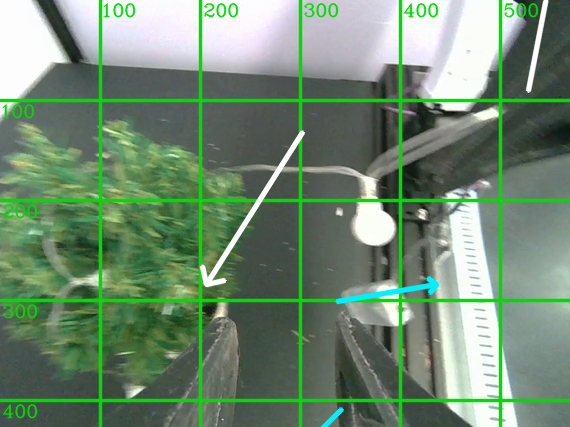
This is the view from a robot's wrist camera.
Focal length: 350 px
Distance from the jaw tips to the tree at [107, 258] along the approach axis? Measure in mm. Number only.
116
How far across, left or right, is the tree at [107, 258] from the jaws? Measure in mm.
left by 117
